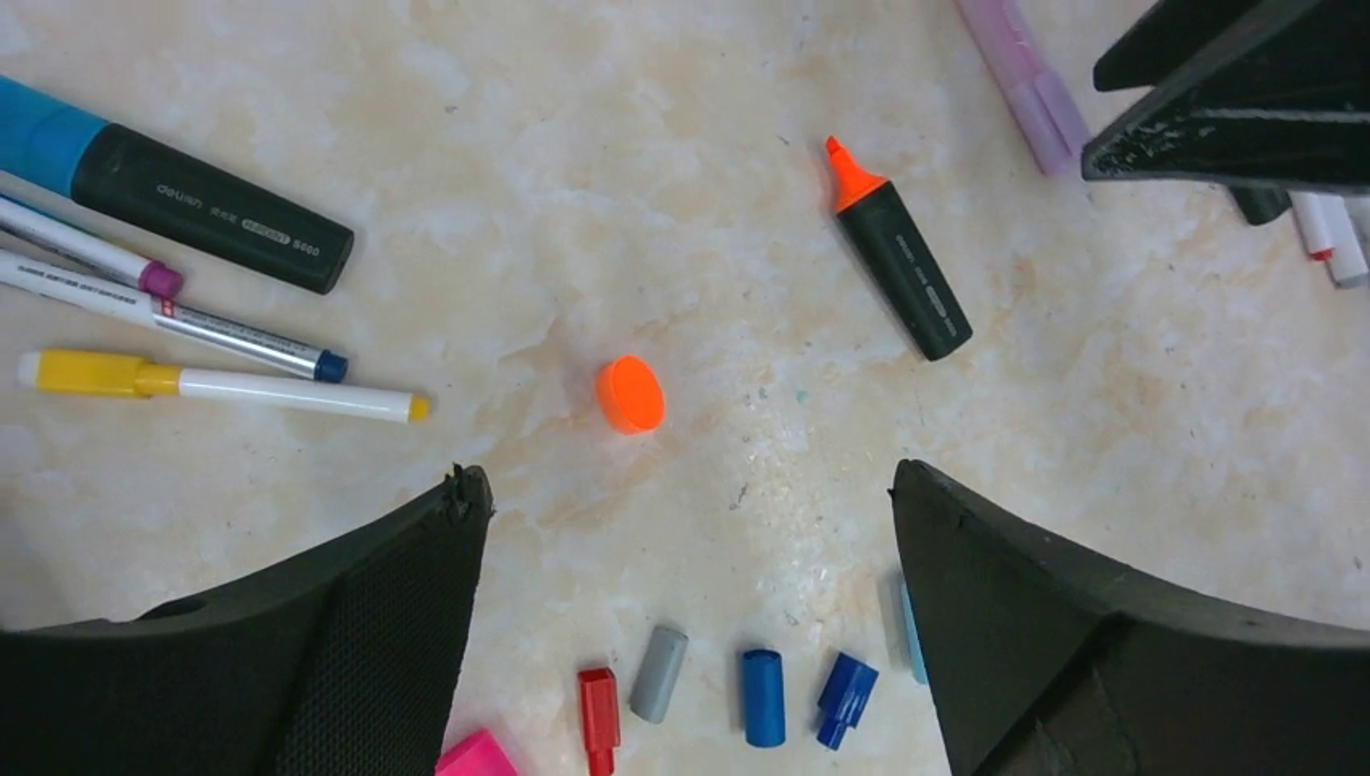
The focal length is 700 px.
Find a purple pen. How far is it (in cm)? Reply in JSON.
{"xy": [1044, 109], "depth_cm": 30.7}
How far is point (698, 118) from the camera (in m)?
0.277
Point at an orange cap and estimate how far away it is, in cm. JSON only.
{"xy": [626, 387], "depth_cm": 23.0}
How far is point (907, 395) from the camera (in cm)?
29.1
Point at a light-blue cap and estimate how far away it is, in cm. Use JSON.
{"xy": [49, 130], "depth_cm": 20.3}
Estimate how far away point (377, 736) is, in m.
0.094
